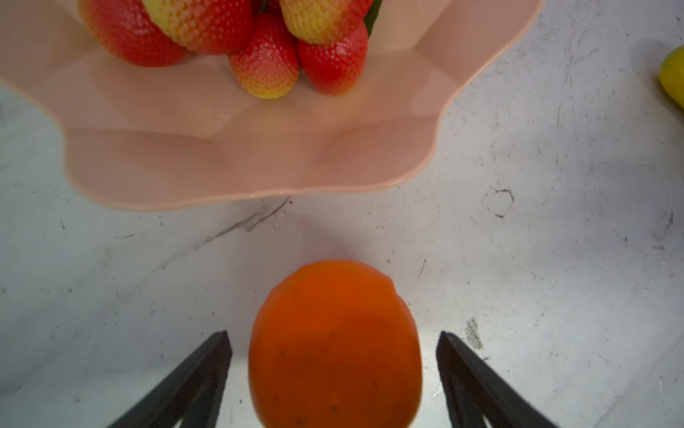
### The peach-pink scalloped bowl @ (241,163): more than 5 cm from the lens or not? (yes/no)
Yes

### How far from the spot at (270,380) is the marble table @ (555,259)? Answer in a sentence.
It's about 19.8 cm.

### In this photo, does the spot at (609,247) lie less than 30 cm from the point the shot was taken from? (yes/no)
Yes

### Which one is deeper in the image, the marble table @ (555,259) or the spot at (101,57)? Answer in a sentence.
The marble table @ (555,259) is further.

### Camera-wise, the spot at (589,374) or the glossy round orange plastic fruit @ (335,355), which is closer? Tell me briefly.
The glossy round orange plastic fruit @ (335,355), I think.

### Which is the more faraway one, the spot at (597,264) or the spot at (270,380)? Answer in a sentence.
The spot at (597,264), it's more distant.

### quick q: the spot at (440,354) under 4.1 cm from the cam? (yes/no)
No

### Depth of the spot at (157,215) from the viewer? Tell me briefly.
13.7 cm, roughly.

